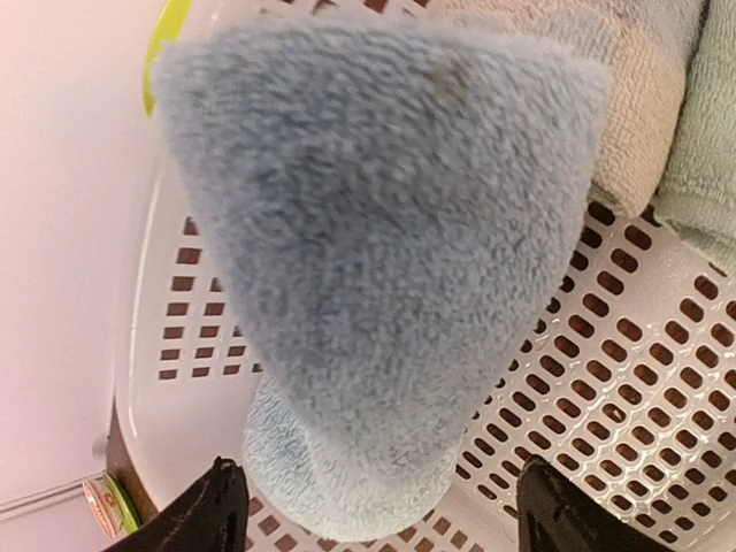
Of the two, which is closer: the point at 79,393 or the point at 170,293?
the point at 170,293

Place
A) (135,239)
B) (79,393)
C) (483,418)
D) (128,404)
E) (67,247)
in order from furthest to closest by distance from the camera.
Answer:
(79,393), (67,247), (483,418), (128,404), (135,239)

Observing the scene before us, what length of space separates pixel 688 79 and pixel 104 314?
1.649 ft

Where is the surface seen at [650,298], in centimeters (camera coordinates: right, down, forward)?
(9.8, 0.9, 11.5)

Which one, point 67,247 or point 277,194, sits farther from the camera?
point 67,247

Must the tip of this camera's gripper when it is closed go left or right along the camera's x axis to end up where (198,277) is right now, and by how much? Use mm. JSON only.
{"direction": "left", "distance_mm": 60}

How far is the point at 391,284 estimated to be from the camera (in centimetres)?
6.3

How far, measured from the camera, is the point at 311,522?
0.373 ft

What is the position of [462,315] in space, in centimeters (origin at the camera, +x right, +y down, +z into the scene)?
(1.5, 0.7, 6.6)

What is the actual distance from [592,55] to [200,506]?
13.0 cm

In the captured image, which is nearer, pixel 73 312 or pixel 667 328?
pixel 667 328

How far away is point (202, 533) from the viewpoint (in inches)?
2.60

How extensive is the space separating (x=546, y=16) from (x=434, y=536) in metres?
0.190

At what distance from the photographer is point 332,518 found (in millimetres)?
108

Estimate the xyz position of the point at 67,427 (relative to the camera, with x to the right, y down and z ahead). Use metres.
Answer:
(-0.488, 0.244, 0.453)

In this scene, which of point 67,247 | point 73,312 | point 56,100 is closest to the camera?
point 56,100

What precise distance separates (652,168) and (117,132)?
1.095 ft

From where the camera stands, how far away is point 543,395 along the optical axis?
0.469 feet

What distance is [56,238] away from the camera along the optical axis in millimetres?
269

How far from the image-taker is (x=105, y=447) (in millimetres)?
567

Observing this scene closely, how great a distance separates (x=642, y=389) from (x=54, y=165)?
0.389 meters

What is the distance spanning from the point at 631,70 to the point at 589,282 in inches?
3.21

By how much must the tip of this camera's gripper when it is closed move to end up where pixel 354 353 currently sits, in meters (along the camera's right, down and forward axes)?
(-0.005, -0.040, -0.023)

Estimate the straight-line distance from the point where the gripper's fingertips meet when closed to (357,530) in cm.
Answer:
3.5

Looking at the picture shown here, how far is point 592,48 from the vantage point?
2.66 inches

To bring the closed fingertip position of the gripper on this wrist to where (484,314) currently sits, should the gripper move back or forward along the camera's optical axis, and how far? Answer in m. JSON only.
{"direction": "back", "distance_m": 0.025}

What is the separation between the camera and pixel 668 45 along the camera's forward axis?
0.065 meters
